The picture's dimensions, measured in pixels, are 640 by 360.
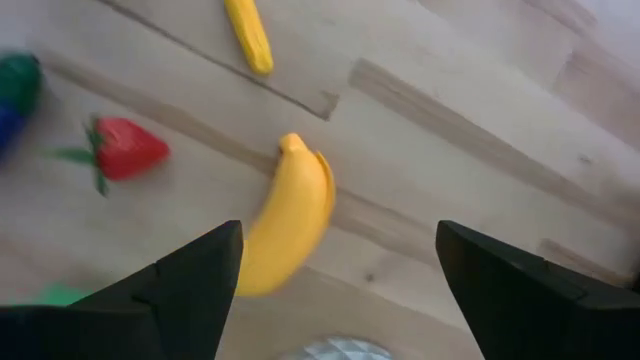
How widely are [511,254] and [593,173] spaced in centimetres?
22.2

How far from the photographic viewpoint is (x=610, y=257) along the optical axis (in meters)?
0.252

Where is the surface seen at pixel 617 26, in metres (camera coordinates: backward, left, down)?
(-0.219, -0.203, -0.103)

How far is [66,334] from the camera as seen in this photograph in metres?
0.038

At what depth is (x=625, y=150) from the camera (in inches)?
9.33

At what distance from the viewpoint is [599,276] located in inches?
9.98

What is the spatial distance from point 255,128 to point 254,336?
5.38 inches

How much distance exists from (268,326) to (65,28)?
208 millimetres

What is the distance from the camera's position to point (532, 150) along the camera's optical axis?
0.736 ft

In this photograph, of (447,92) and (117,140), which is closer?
(117,140)

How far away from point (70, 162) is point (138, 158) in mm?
50

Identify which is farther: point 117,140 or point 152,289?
point 117,140

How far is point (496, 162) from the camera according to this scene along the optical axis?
0.221 m

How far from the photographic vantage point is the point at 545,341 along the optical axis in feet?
0.212

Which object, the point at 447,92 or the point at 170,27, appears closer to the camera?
the point at 170,27

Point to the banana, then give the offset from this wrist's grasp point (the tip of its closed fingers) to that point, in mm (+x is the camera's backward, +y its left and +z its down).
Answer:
(287, 216), offset (-68, 27, 2)

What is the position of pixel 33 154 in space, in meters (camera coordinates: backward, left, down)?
(-0.175, 0.155, -0.013)

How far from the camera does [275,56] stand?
187 millimetres
